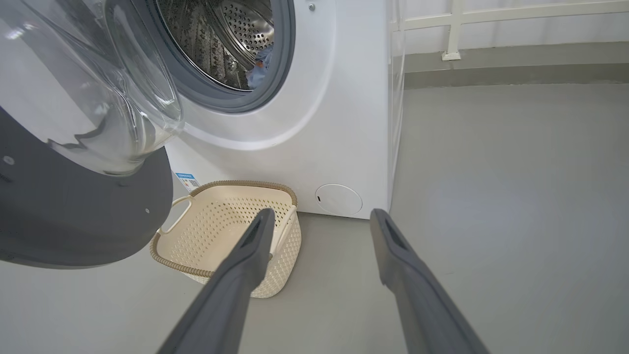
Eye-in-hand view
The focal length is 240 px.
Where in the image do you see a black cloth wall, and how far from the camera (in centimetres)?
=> I don't see the black cloth wall anywhere in the frame.
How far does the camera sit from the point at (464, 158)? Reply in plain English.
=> In this image, the depth of the point at (464, 158) is roughly 64 cm.
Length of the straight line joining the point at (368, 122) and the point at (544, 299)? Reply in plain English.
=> The segment joining the point at (368, 122) and the point at (544, 299) has a length of 39 cm.
